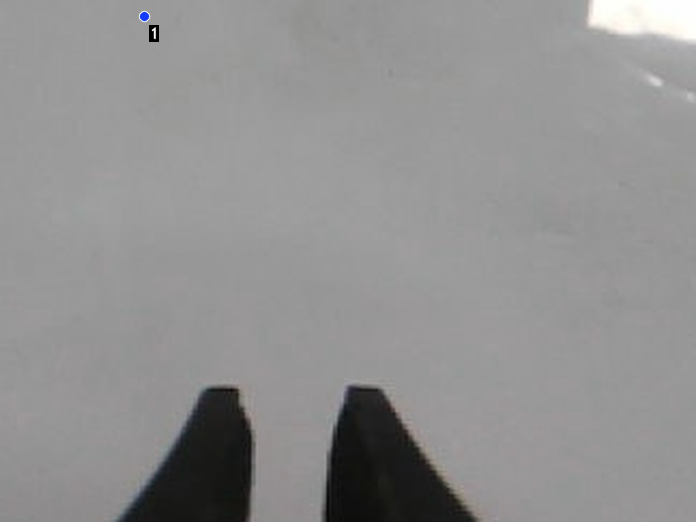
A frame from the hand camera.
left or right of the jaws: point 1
Point 1? left.
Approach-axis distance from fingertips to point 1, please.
Around 0.159 meters to go.
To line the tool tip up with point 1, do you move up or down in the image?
Move up in the image.
